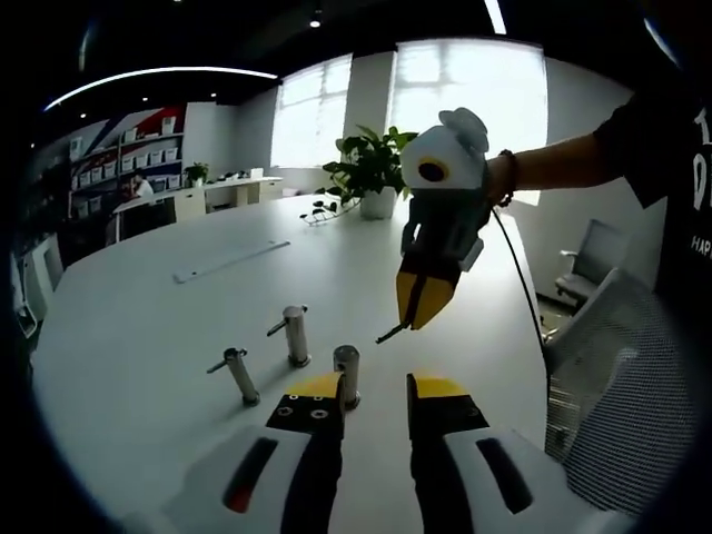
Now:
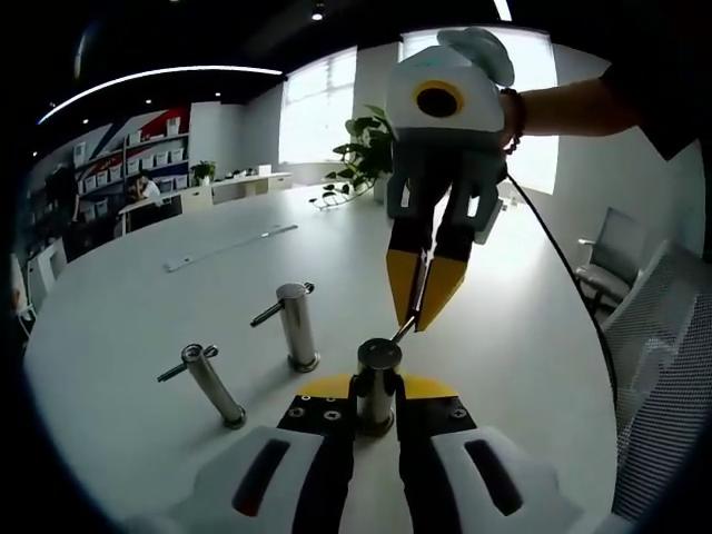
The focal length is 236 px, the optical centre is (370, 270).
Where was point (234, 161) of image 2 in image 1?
[226, 163]
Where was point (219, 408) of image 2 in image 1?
[243, 391]
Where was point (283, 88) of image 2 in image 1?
[277, 92]
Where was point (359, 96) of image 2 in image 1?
[352, 104]
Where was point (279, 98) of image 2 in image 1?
[273, 102]
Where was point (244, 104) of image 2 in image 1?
[238, 105]
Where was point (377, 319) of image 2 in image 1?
[354, 329]
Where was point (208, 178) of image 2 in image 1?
[201, 180]
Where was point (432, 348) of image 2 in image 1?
[393, 352]
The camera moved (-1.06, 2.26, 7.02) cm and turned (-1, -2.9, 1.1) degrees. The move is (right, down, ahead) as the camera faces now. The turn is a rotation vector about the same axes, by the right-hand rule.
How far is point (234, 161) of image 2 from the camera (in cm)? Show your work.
In image 1: (226, 163)
Lens distortion: too large to triangulate
Depth by eye ≈ 424.2 cm
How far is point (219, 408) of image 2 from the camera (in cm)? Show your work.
In image 1: (243, 391)
Lens distortion: too large to triangulate
Depth by eye ≈ 9.9 cm
